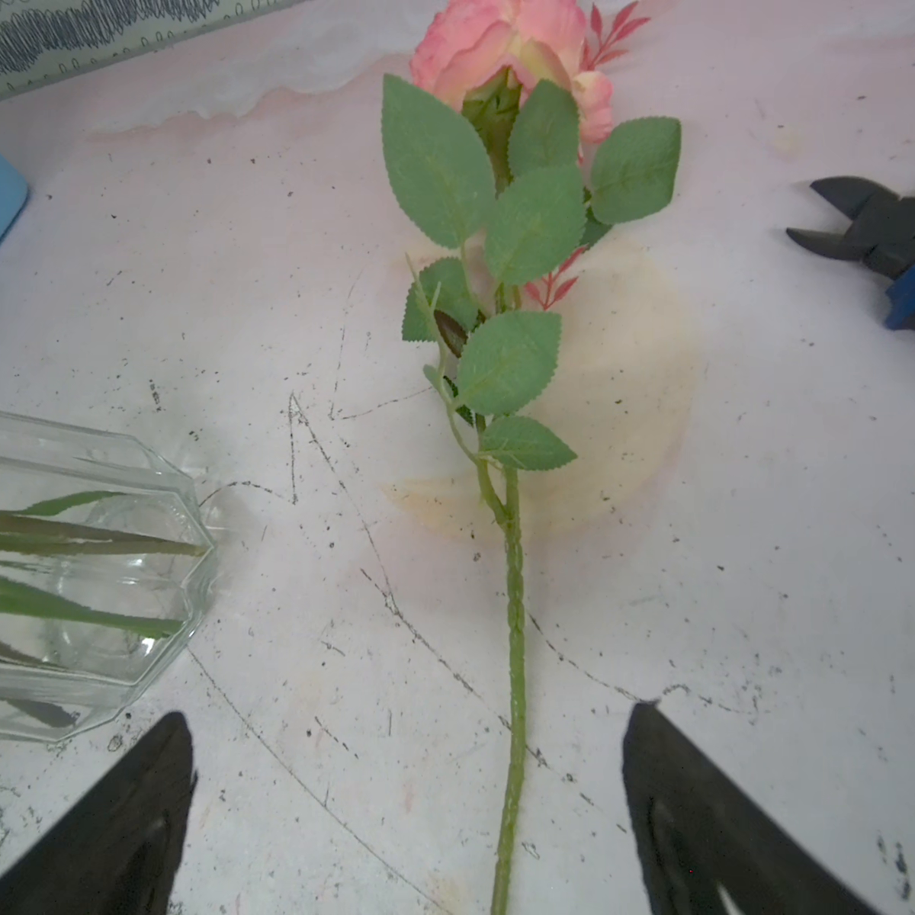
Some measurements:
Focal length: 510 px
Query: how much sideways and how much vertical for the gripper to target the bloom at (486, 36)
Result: Right 2.7 cm, up 12.6 cm
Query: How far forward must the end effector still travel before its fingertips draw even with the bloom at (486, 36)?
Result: 14.9 cm
